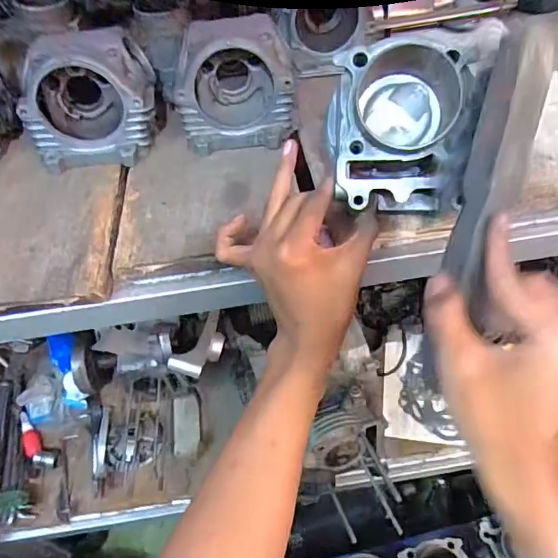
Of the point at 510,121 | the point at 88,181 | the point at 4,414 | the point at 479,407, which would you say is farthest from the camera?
the point at 4,414

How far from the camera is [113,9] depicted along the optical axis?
53.0cm

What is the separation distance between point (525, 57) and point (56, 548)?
129.8 centimetres

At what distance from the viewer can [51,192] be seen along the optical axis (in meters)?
0.46

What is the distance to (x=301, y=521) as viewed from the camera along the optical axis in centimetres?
112.7

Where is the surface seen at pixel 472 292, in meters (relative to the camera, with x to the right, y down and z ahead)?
(0.113, 0.008, 0.286)

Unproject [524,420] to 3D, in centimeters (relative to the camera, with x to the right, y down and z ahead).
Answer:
(12.8, 7.4, 25.4)

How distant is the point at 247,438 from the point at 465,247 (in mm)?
190

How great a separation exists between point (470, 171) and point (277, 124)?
0.24 m

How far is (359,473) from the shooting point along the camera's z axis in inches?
28.73

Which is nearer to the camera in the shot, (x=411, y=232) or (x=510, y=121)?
(x=510, y=121)

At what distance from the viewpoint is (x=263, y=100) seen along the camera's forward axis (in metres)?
0.50

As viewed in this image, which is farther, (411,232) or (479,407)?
(411,232)

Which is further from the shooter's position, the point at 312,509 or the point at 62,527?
the point at 312,509

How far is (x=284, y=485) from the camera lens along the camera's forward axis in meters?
0.33

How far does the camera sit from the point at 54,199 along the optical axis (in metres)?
0.46

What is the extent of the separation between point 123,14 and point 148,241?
297mm

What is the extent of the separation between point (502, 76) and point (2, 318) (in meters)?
0.40

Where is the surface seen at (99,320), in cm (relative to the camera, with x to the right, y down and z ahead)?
(-15.1, 3.4, 40.4)

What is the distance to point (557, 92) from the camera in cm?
53.5

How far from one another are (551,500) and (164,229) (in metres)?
0.34

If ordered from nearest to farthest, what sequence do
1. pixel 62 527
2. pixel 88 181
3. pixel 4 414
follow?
pixel 88 181 < pixel 62 527 < pixel 4 414

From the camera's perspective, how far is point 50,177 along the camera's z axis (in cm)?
47.7
